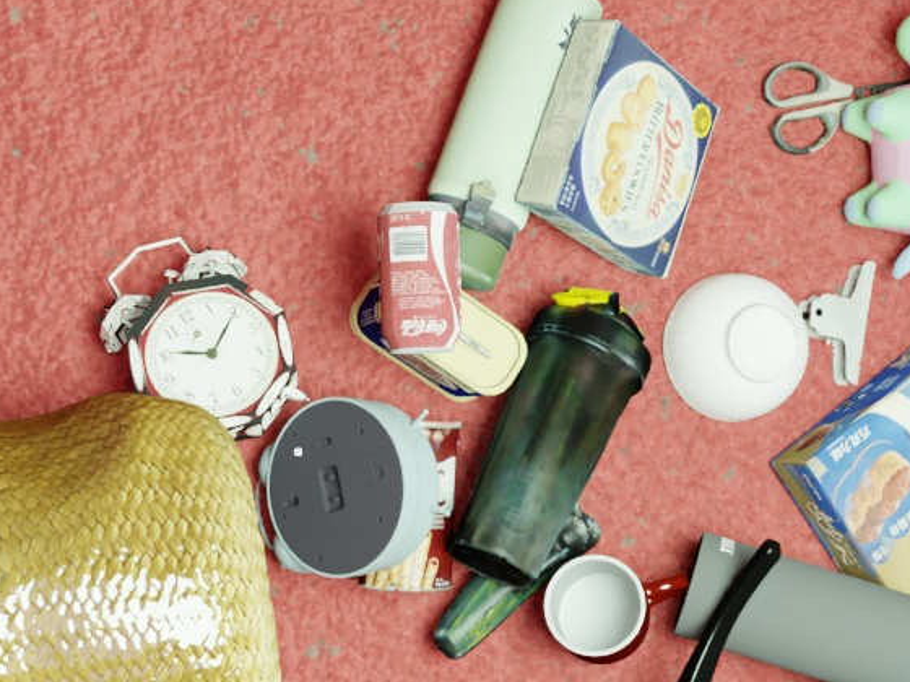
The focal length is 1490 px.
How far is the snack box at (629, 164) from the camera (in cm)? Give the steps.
Endpoints: (650, 48), (583, 244)
Actual span ≈ 15.4 cm
Apparent span = √((650 − 583)² + (244 − 48)²) = 207 px
Depth = focal length × actual span / apparent span = 1490 × 15.4 / 207 = 110.9 cm
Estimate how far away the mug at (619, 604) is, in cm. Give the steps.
Endpoints: (545, 588), (687, 588)
Actual span ≈ 10.5 cm
Apparent span = 687 − 545 = 142 px
Depth = focal length × actual span / apparent span = 1490 × 10.5 / 142 = 110.2 cm
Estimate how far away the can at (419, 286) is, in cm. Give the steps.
Endpoints: (417, 201), (421, 353)
Actual span ≈ 10.1 cm
Apparent span = √((421 − 417)² + (353 − 201)²) = 152 px
Depth = focal length × actual span / apparent span = 1490 × 10.1 / 152 = 99.0 cm
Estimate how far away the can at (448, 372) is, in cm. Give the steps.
Endpoints: (365, 286), (513, 382)
Actual span ≈ 12.7 cm
Apparent span = √((513 − 365)² + (382 − 286)²) = 176 px
Depth = focal length × actual span / apparent span = 1490 × 12.7 / 176 = 107.5 cm
